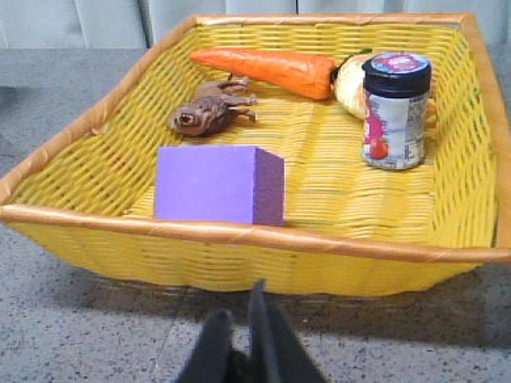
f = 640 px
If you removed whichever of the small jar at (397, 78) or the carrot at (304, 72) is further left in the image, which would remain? the small jar
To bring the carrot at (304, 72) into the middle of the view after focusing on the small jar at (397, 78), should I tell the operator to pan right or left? left
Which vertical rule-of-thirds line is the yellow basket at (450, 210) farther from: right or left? left
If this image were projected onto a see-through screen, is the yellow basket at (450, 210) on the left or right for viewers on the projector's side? right
